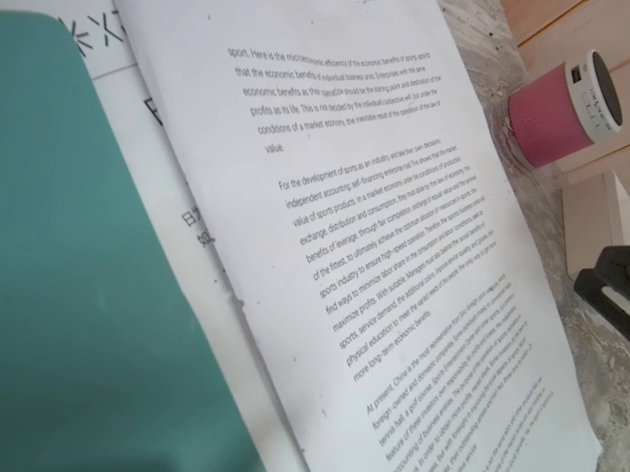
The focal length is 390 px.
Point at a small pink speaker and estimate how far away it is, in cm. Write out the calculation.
Location: (565, 111)
Edges: (547, 73), (583, 147)
Apparent span = √((583 - 547)² + (147 - 73)²) = 82 px
Actual span ≈ 5.8 cm
Depth = focal length × actual span / apparent span = 390 × 5.8 / 82 = 27.6 cm
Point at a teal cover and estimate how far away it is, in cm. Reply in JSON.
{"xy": [8, 421], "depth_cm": 8.1}
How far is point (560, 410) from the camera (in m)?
0.248
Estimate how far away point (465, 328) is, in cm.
20.0
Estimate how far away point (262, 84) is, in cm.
14.8
